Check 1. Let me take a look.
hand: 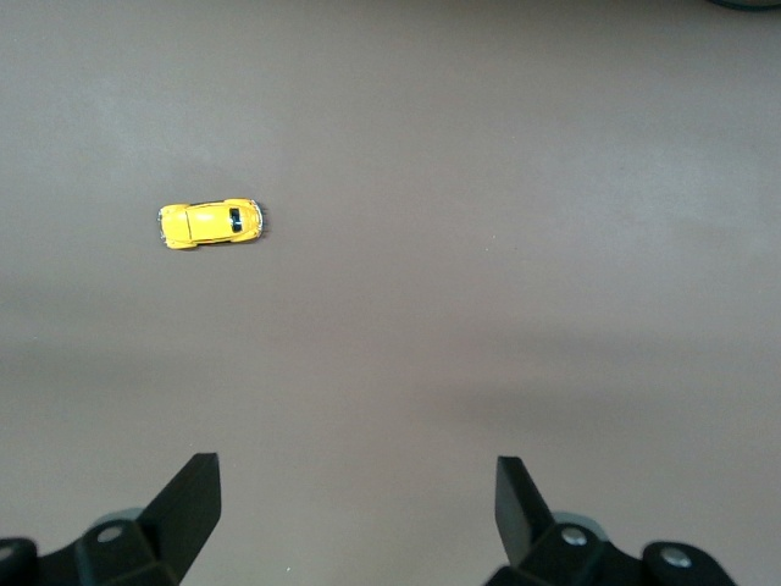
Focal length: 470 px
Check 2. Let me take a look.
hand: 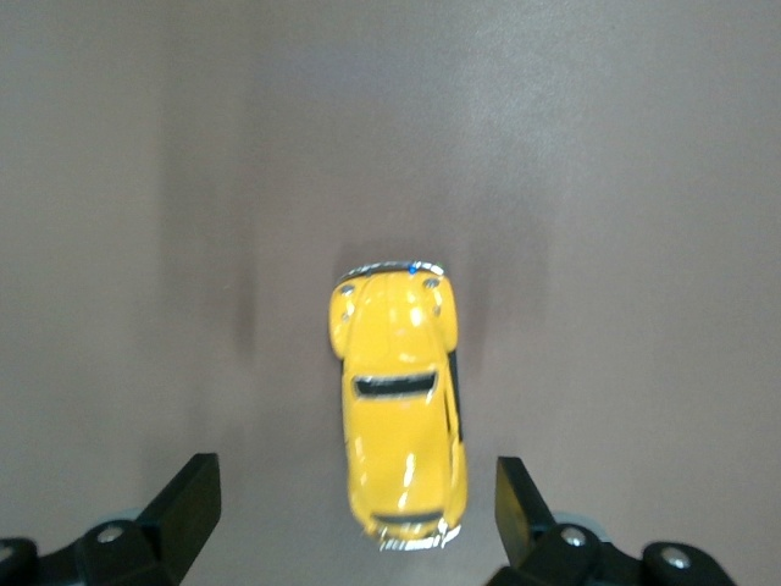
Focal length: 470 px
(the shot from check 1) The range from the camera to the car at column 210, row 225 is 19in.
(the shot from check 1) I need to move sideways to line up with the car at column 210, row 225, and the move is 7in to the left.
